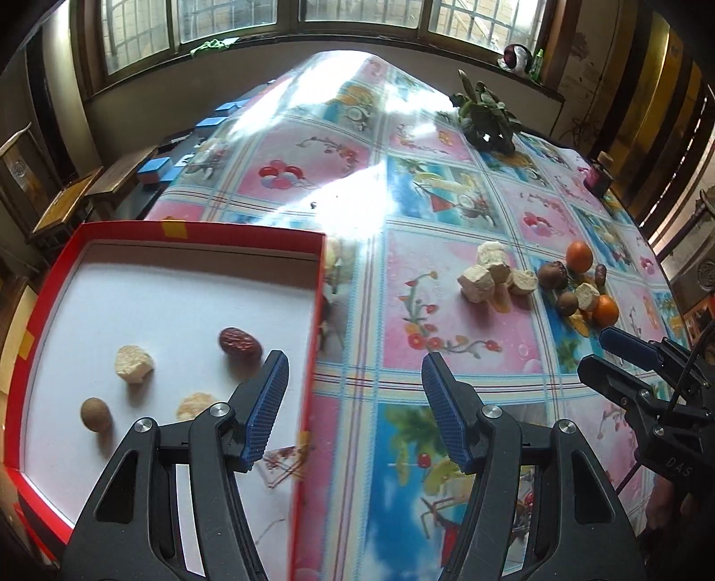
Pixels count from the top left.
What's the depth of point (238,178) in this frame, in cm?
24.5
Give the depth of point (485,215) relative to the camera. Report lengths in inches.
10.5
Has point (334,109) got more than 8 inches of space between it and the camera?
yes
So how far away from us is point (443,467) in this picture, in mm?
133
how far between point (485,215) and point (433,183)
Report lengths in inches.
2.7
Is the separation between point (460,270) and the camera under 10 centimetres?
no
